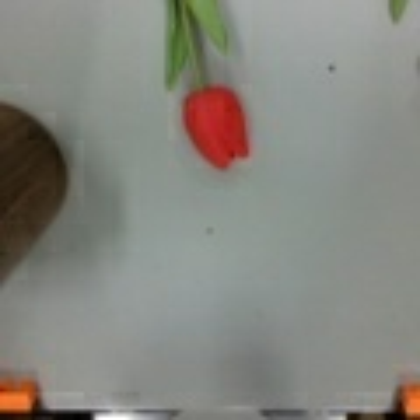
- Please give distance of the green leaf at (208,12) from the green stem at (194,54). Reply in plain English.
- Around 2.6 centimeters, point to point.
- The green leaf at (208,12) — depth? Reply in plain English.
- About 26.2 centimeters.
- Tell me the width of the red bloom in the real world. Reply in plain English.
- I'd put it at 3.1 centimeters.
